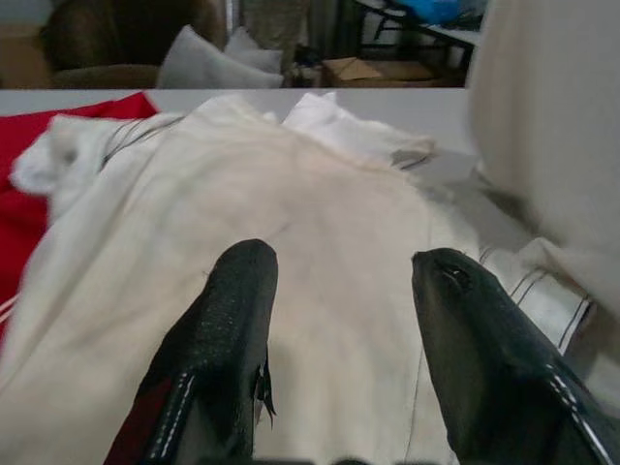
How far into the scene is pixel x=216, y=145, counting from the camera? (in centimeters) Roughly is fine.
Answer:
Roughly 27 centimeters from the viewpoint.
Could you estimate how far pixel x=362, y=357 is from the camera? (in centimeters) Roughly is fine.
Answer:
Somewhere near 17 centimeters.
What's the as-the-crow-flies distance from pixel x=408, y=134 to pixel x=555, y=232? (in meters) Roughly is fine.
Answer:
Roughly 0.28 meters in a straight line.
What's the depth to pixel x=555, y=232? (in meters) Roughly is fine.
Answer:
I'd say 0.25 meters.
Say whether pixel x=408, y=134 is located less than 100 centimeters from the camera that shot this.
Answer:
Yes.
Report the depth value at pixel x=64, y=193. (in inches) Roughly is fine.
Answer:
Roughly 9 inches from the viewpoint.
